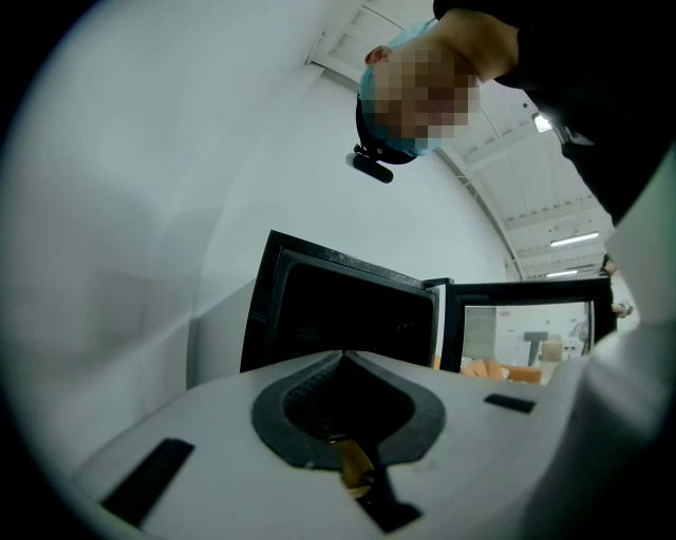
camera proximity point (214, 186) vs point (263, 133):
Point (214, 186).
point (428, 161) depth value:
1.14 m.
depth separation point (208, 229) to point (399, 179):
0.46 m.
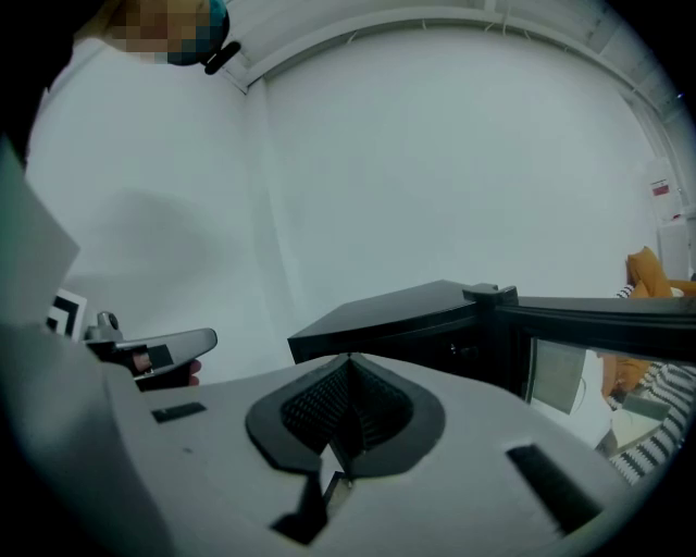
camera proximity point (307, 341) vs point (397, 230):
Point (307, 341).
point (473, 296) depth value:
0.21 m.
depth separation point (464, 302) to point (338, 233):
0.39 m.
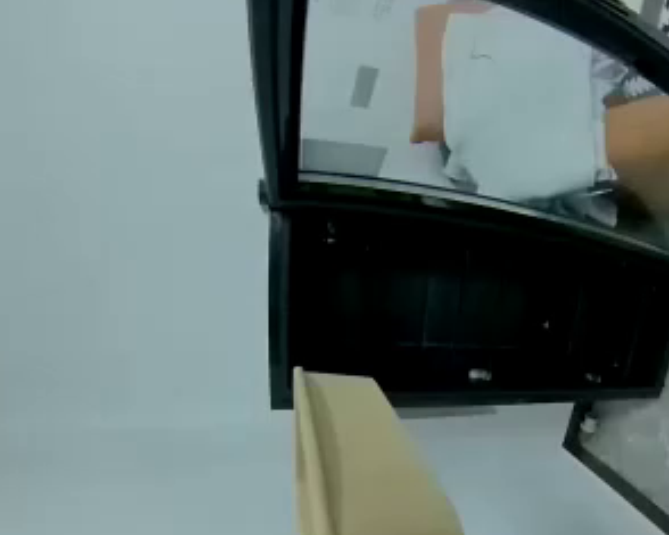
camera proximity point (162, 119) vs point (560, 83):
Point (560, 83).
point (224, 294) depth value:
0.91 m.
